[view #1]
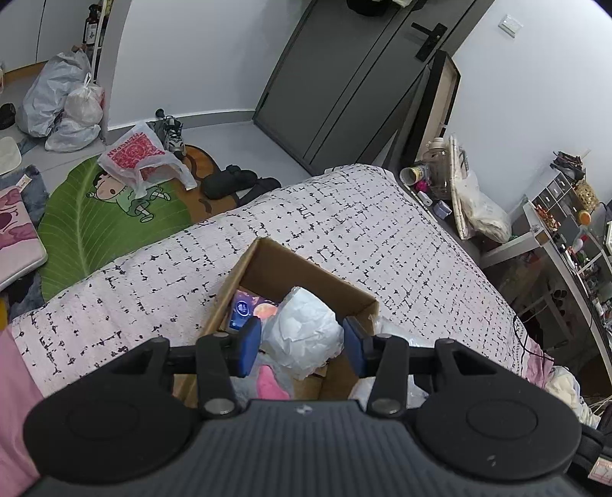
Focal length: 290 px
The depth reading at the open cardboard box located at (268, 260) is 12.3in.
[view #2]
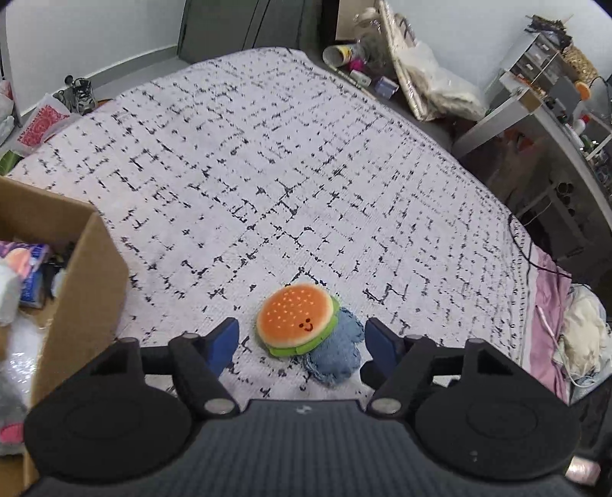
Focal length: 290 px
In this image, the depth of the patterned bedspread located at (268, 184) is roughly 11.5in.
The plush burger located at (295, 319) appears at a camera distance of 7.6in.
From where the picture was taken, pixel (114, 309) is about 6.6in away.
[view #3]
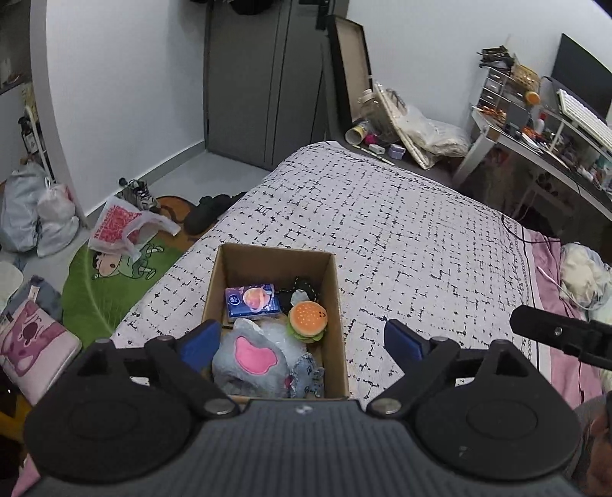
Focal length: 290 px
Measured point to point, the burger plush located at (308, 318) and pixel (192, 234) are 36.1in apart.
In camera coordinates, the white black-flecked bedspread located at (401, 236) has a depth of 22.1in.
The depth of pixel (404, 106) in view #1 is 42.6in.
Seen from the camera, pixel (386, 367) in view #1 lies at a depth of 3.1in.
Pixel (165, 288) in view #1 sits 11.8in from the camera.
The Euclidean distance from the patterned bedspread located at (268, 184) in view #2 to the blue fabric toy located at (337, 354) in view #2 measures 7.2in.
